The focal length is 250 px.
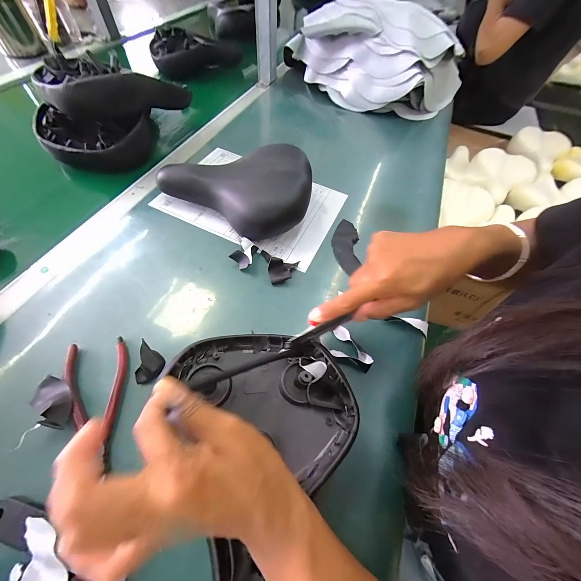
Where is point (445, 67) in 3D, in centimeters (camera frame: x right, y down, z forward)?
(41.8, -60.1, 68.5)

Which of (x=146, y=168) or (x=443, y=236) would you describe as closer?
(x=443, y=236)

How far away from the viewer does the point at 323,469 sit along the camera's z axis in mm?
209

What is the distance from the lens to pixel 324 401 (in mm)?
237

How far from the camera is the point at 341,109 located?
68.4 centimetres

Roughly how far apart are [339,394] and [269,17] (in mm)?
827

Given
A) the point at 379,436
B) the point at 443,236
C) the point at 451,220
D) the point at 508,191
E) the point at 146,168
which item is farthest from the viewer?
the point at 508,191

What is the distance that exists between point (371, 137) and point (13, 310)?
0.834 metres

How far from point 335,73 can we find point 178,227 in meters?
0.617

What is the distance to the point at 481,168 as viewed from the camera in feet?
2.795

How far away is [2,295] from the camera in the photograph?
33.1 cm

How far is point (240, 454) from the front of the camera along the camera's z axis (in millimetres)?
156

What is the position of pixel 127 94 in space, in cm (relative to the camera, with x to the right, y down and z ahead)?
(-26.8, -32.3, 41.8)

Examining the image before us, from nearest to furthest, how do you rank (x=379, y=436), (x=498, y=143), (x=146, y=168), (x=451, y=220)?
(x=379, y=436) < (x=146, y=168) < (x=451, y=220) < (x=498, y=143)

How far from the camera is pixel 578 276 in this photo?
0.156 meters

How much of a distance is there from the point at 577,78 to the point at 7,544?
3.133 m

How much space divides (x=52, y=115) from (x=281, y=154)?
0.413 metres

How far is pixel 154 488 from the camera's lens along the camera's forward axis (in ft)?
0.441

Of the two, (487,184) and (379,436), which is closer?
(379,436)

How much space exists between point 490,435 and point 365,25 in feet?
2.738

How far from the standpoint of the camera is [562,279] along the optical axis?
163 mm

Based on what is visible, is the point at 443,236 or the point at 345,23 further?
the point at 345,23

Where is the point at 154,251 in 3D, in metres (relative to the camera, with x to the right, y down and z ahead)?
(-0.208, -0.060, 0.389)
